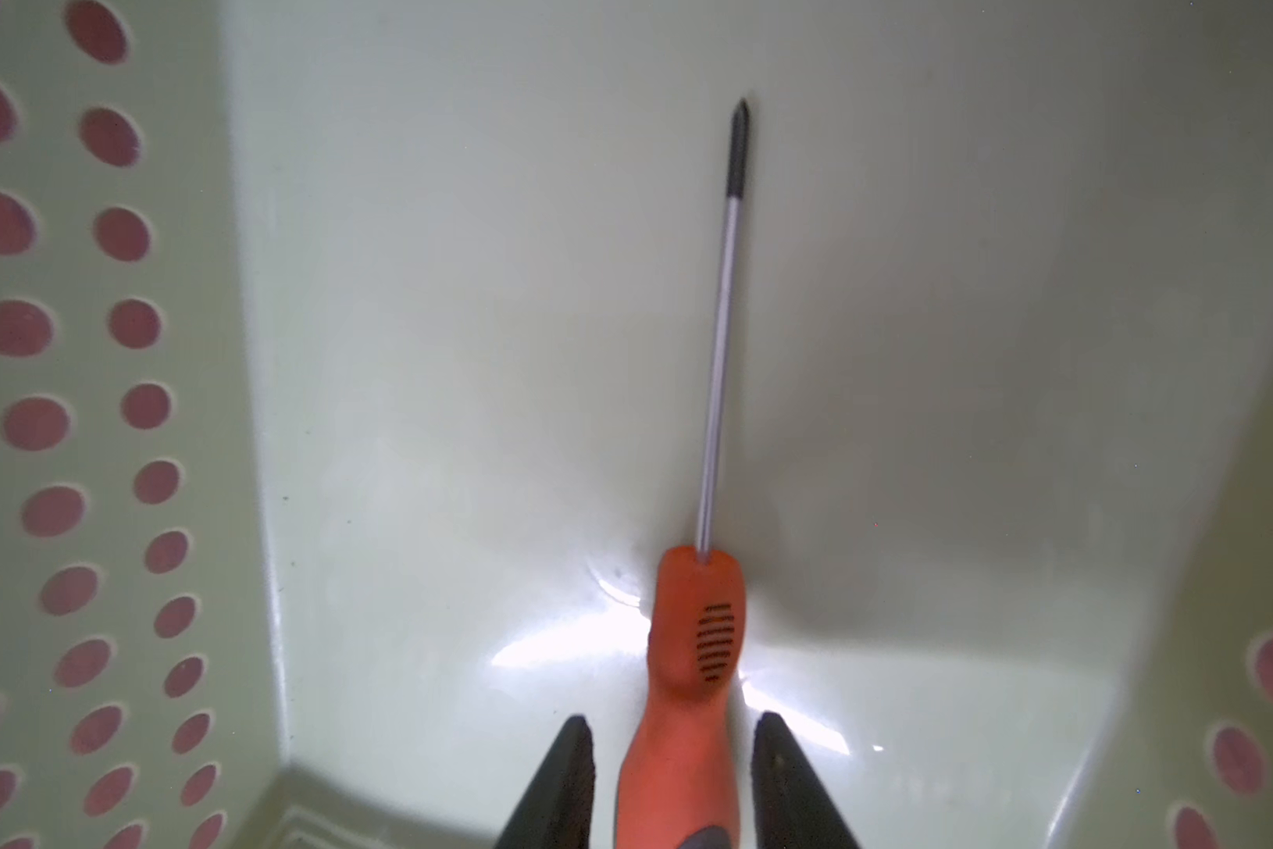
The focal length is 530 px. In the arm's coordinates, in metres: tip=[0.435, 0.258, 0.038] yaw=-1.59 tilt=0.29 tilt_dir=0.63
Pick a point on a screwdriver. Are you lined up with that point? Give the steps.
Screwdriver: at (686, 637)
Going straight down, the gripper lands at: (687, 741)
Offset right in the picture ≈ -0.001 m
Offset up in the picture ≈ 0.017 m
Picture right, in the arm's axes = (cos(yaw), sin(yaw)) = (cos(-1.59), sin(-1.59)) = (-0.019, -1.000)
Picture up, in the arm's axes = (-sin(yaw), cos(yaw)) = (1.000, -0.019)
Move = offset right × picture right + offset up × picture up = -0.001 × (-0.019, -1.000) + 0.017 × (1.000, -0.019) = (0.017, 0.001) m
New position = tip + move = (0.435, 0.258) + (0.017, 0.001) = (0.452, 0.259) m
Distance to move = √(0.017² + 0.001²) = 0.017 m
Lined up (within 0.02 m)? 0.017 < 0.02, so yes
